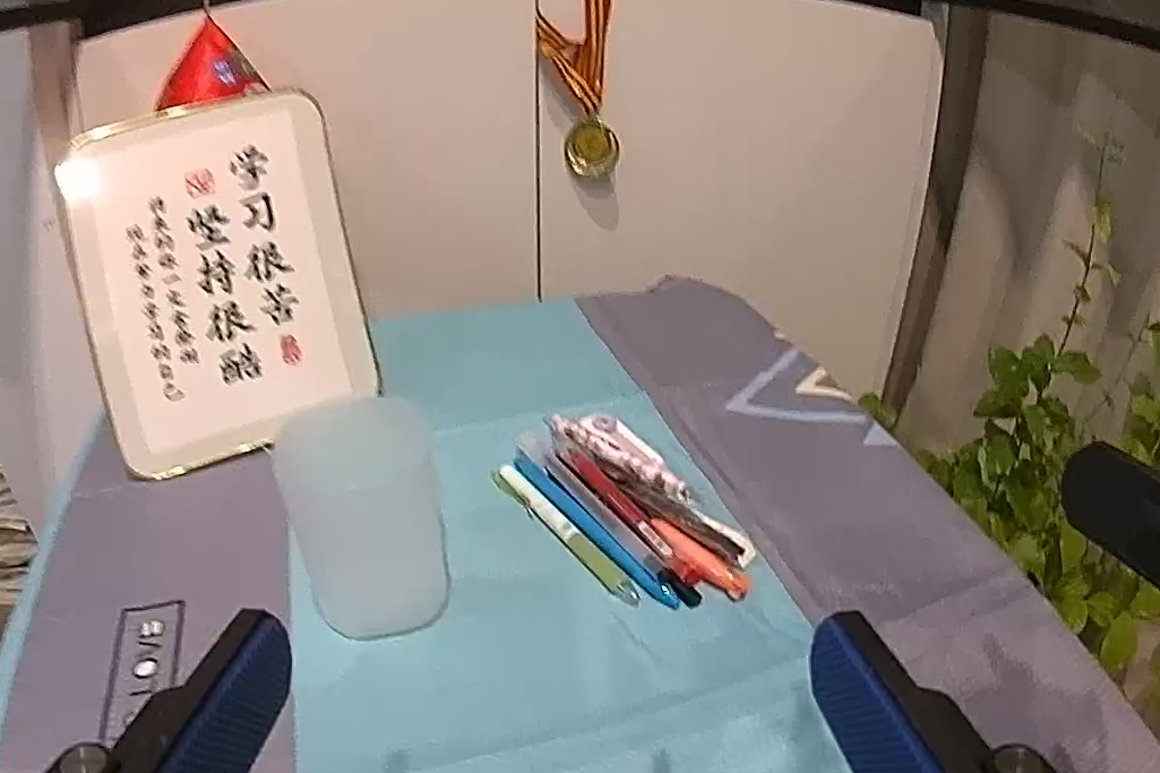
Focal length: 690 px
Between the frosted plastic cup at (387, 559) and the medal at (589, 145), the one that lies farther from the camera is the medal.
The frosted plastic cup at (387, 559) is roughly 7 centimeters across.
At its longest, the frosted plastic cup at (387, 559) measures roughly 11 centimeters.
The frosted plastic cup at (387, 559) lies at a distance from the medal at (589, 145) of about 56 centimeters.
